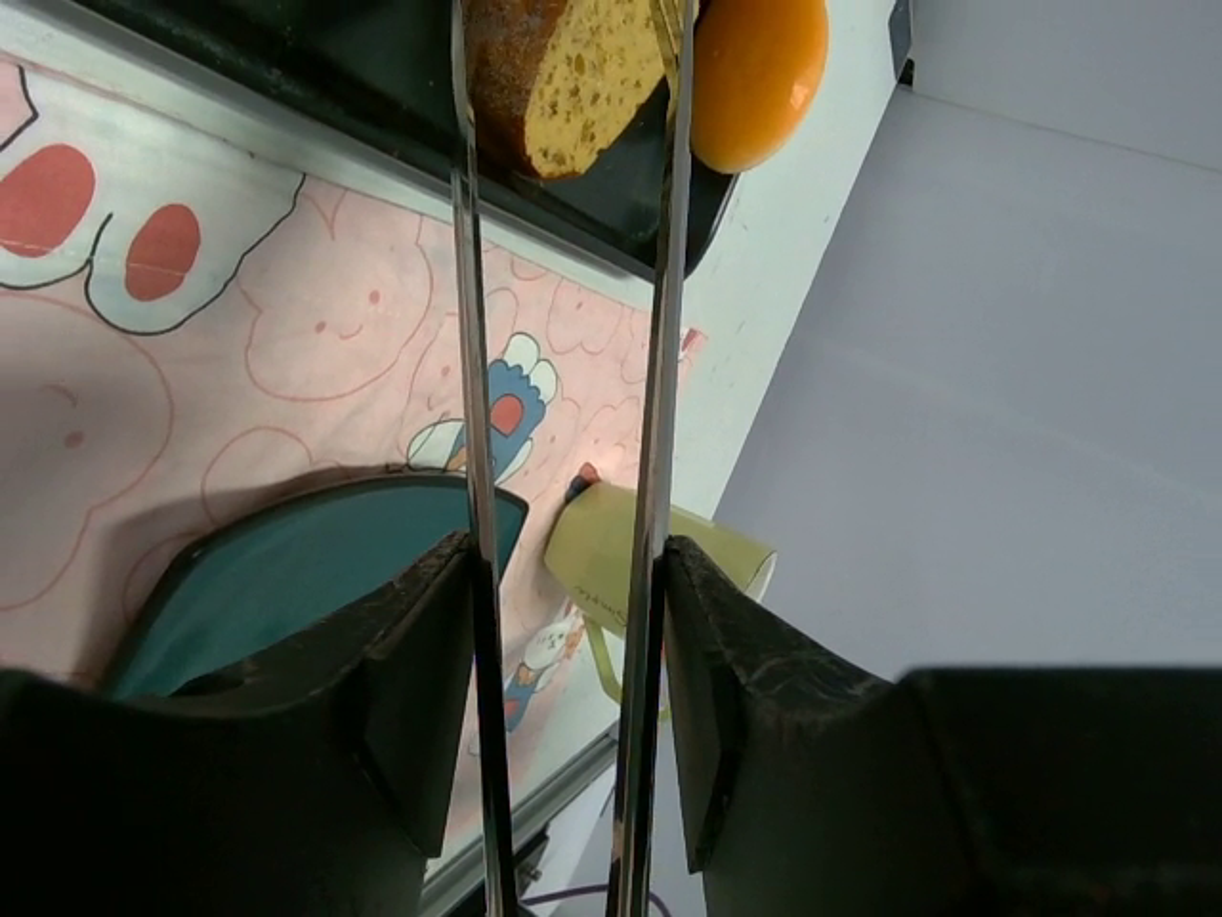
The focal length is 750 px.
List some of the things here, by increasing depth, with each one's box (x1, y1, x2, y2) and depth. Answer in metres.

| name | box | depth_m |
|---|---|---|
| pink cartoon placemat | [0, 61, 647, 684] | 0.179 |
| black tray | [74, 0, 733, 279] | 0.190 |
| dark green plate | [103, 474, 527, 699] | 0.210 |
| orange fruit | [691, 0, 829, 174] | 0.309 |
| light green mug | [544, 481, 777, 703] | 0.403 |

